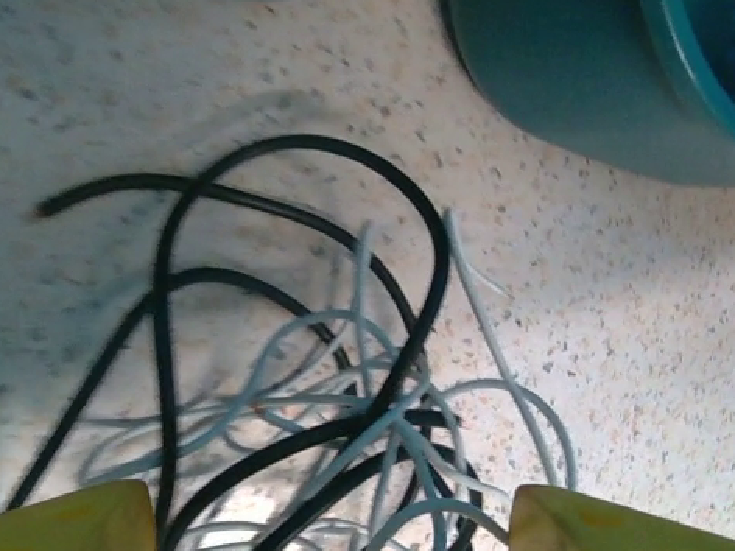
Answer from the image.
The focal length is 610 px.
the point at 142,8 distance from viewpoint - 12.2 cm.
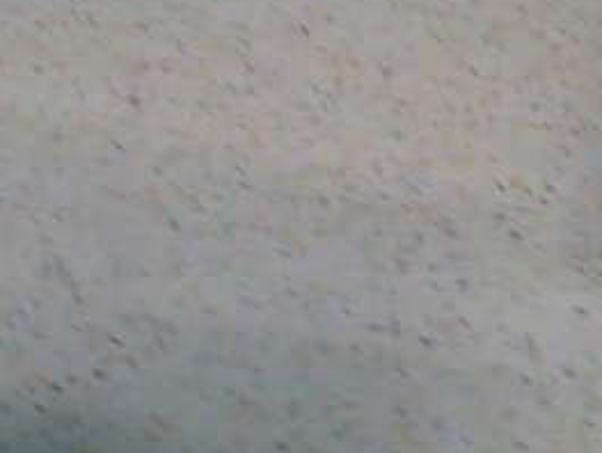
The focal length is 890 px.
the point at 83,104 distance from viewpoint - 30.4 cm.
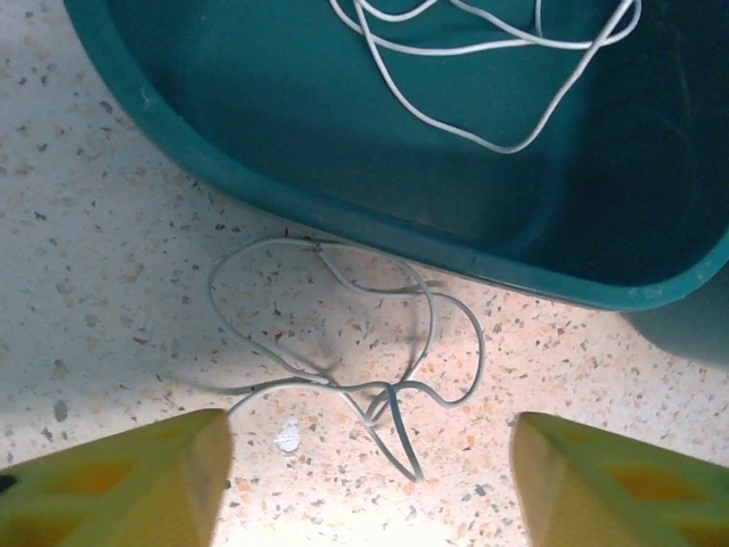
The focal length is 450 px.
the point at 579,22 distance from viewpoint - 17.6 cm.
